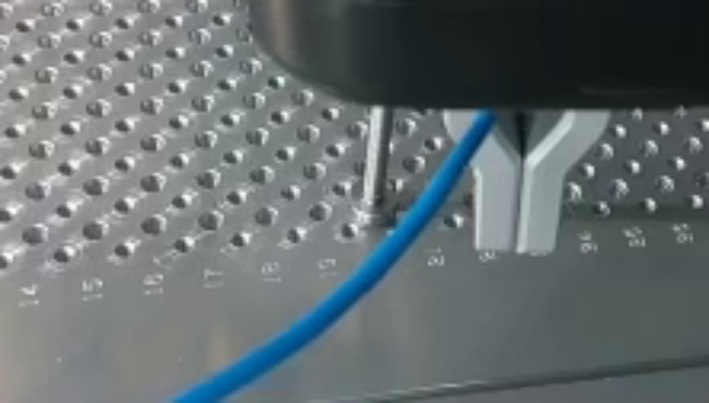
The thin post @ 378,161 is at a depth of 0.345 m.
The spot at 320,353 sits 0.330 m from the camera.
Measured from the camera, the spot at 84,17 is 0.427 m away.
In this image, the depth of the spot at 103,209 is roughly 0.364 m.
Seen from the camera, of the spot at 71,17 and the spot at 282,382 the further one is the spot at 71,17.
